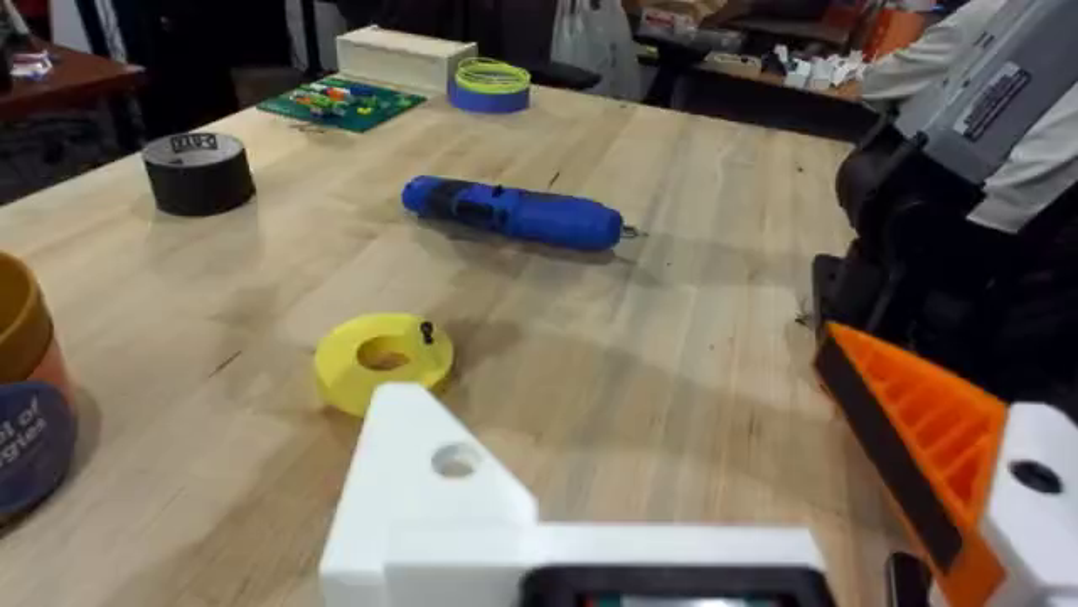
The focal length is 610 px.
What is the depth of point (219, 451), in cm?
35.0
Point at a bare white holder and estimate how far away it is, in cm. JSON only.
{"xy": [442, 491], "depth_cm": 12.5}
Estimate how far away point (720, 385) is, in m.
0.432
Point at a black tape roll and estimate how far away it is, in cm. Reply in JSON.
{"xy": [196, 169], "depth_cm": 54.4}
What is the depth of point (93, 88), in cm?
117.2
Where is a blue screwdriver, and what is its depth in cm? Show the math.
Location: (514, 214)
Edge pixels: (400, 196), (623, 230)
Apparent size = sqrt((623 - 400)^2 + (230 - 196)^2) = 226 px
True size ≈ 21.1 cm
Depth = focal length * true size / apparent size = 610 * 21.1 / 226 = 57.0 cm
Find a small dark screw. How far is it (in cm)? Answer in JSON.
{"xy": [425, 331], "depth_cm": 41.0}
